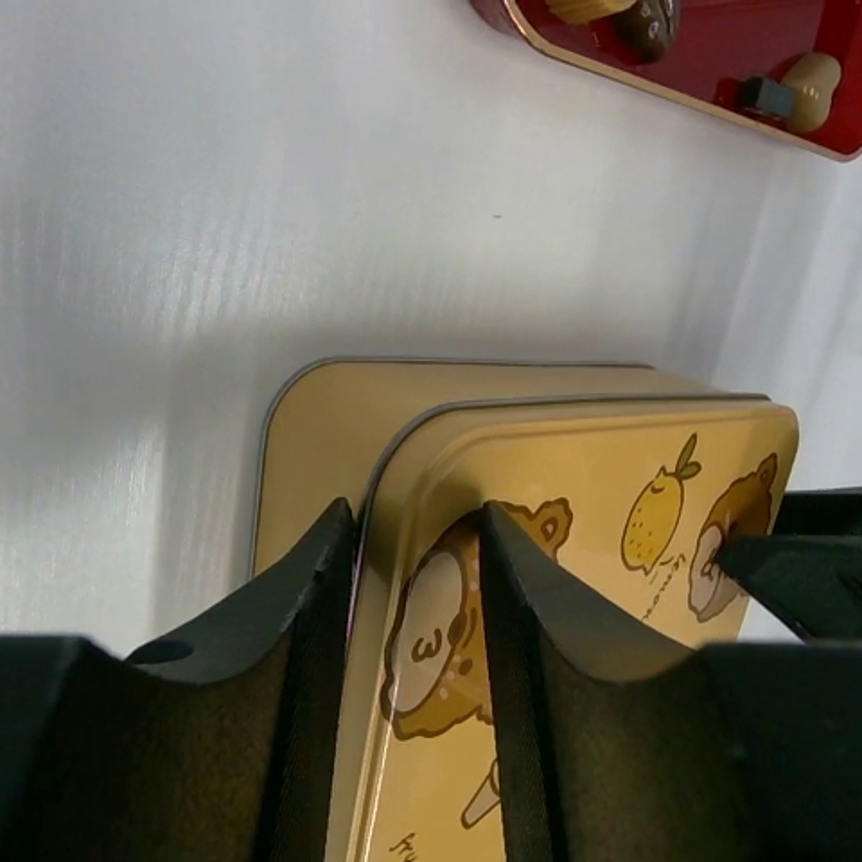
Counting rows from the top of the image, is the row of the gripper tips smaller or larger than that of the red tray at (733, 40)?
The row number is larger for the gripper tips.
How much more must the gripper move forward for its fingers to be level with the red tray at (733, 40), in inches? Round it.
About 7 inches.
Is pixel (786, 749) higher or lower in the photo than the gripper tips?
Pixel (786, 749) is lower in the photo.
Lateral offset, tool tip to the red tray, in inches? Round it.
Probably 4 inches to the right.
